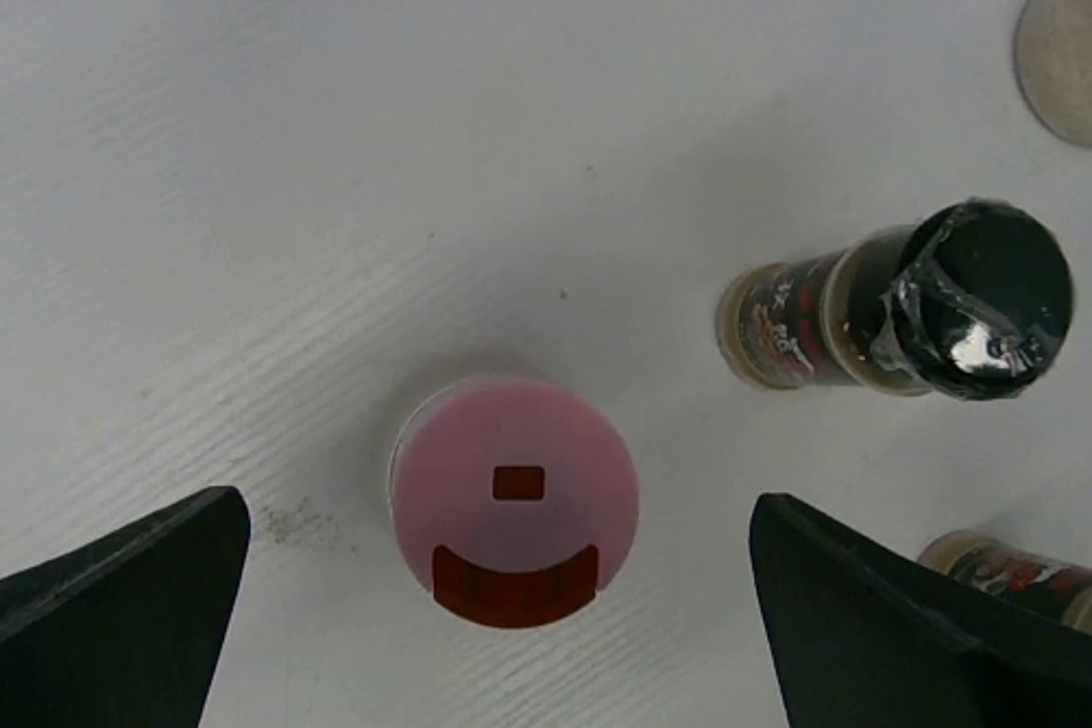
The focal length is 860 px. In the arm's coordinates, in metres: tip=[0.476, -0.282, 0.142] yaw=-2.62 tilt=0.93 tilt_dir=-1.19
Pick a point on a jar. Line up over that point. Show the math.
Jar: at (513, 498)
Going straight down, the gripper lands at: (494, 507)
Gap right in the picture ≈ 0.004 m
Gap up in the picture ≈ 0.002 m
Picture right, in the arm's axes = (cos(yaw), sin(yaw)) = (cos(-2.62), sin(-2.62)) = (-0.867, -0.498)
Picture up, in the arm's axes = (-sin(yaw), cos(yaw)) = (0.498, -0.867)
Move = gap right * picture right + gap up * picture up = 0.004 * (-0.867, -0.498) + 0.002 * (0.498, -0.867) = (-0.002, -0.004) m
Goal = tip + move = (0.476, -0.282) + (-0.002, -0.004) = (0.474, -0.286) m
Length of the move = sqrt((-0.002)^2 + (-0.004)^2) = 0.004 m
Already lined up (within 0.02 m)? 0.004 < 0.02, so yes
